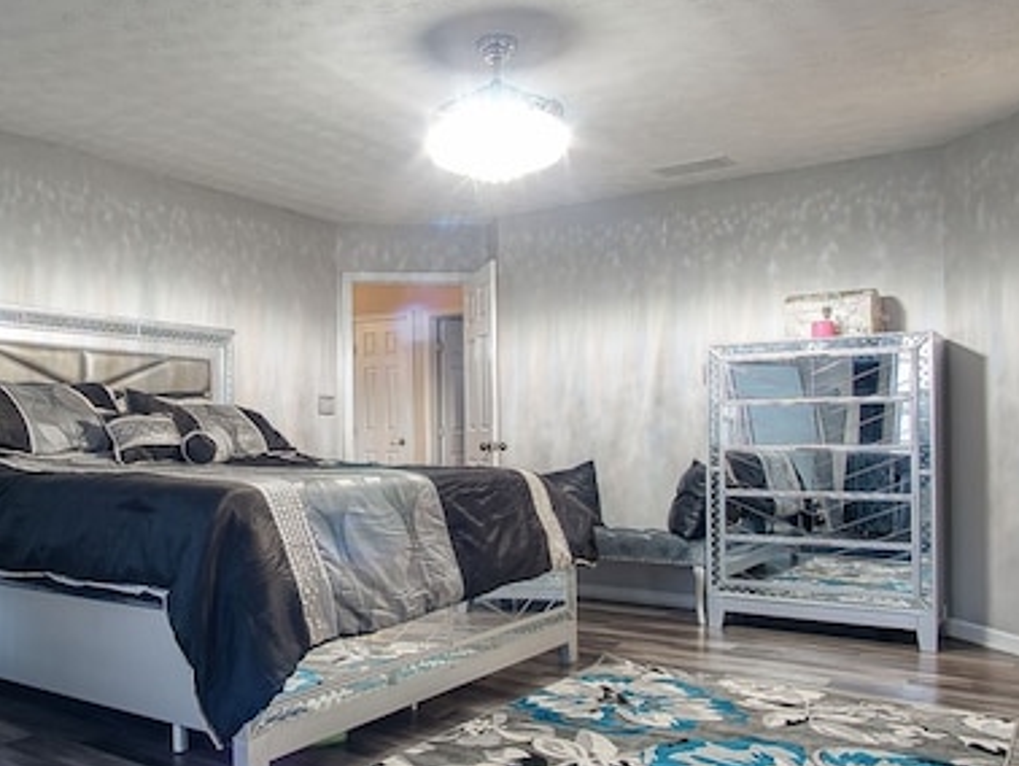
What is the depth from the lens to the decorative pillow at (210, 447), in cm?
426.2
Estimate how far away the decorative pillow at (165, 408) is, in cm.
461.3
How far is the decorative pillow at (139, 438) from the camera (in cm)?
420.3
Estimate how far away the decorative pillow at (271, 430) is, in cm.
489.6
